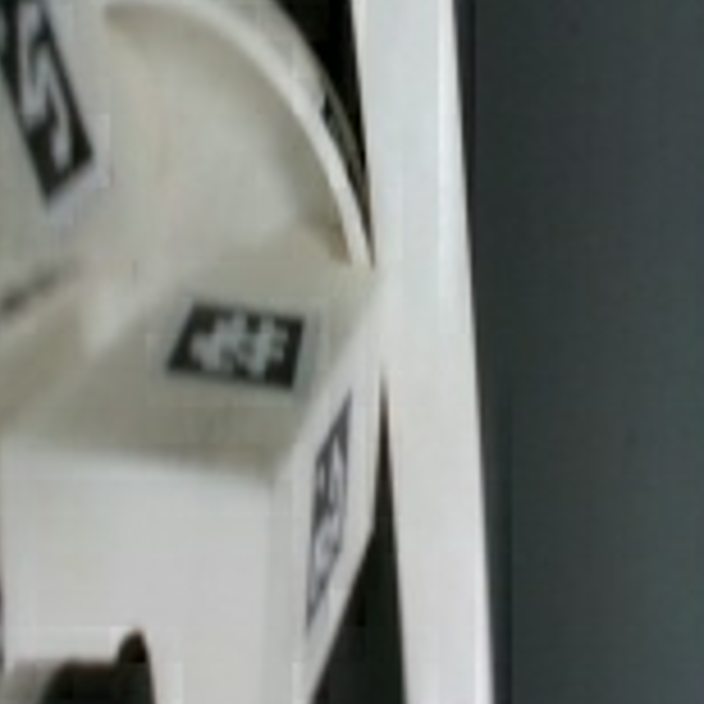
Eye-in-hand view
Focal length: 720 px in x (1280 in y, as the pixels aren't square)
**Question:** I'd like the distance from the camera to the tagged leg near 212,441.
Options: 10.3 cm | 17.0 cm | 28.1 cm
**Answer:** 10.3 cm

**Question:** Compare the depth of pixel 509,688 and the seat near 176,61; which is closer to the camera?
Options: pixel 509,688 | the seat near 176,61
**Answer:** the seat near 176,61

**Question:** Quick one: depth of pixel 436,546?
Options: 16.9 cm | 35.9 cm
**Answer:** 16.9 cm

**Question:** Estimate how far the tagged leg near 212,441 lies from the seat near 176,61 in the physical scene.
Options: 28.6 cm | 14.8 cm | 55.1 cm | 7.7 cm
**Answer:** 7.7 cm

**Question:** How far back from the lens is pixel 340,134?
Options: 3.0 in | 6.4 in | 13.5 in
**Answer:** 6.4 in

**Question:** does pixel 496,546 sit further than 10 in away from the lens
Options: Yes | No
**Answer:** No

